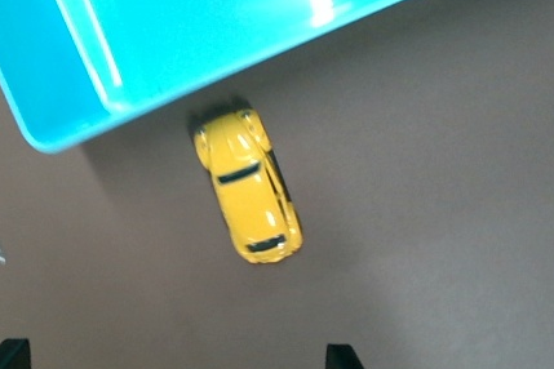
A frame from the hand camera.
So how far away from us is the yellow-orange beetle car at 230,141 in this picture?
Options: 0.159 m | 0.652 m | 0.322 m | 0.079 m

0.322 m

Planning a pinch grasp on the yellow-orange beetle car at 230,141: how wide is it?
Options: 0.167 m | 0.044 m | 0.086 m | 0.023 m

0.044 m

